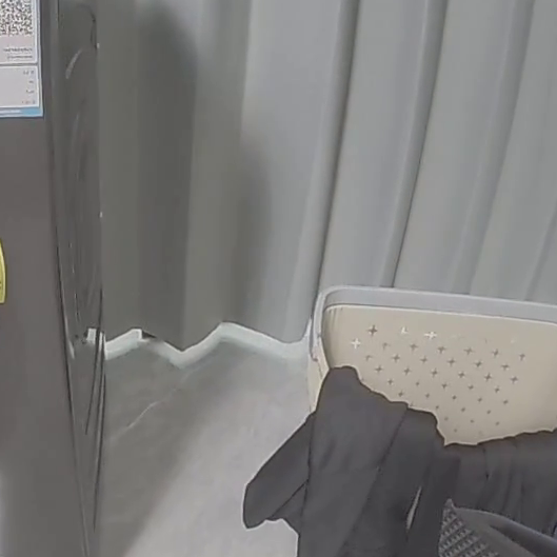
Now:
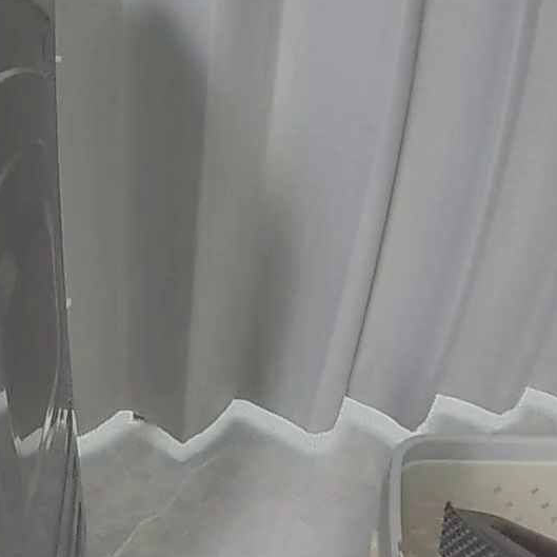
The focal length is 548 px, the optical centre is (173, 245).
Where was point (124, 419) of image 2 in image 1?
[136, 336]
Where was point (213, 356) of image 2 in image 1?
[204, 280]
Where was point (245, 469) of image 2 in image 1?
[232, 370]
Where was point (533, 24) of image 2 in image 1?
[445, 19]
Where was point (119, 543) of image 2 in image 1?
[133, 419]
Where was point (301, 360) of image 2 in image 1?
[274, 283]
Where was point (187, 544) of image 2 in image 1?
[186, 419]
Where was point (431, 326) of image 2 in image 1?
[376, 256]
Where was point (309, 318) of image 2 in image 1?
[278, 248]
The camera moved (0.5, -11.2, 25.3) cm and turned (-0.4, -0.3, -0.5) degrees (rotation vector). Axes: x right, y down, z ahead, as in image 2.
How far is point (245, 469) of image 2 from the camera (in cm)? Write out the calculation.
Match in image 1: (232, 370)
Lens distortion: too large to triangulate
Estimated depth ≈ 84.5 cm
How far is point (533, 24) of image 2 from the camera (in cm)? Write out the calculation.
Match in image 1: (445, 19)
Lens distortion: too large to triangulate
Estimated depth ≈ 67.0 cm
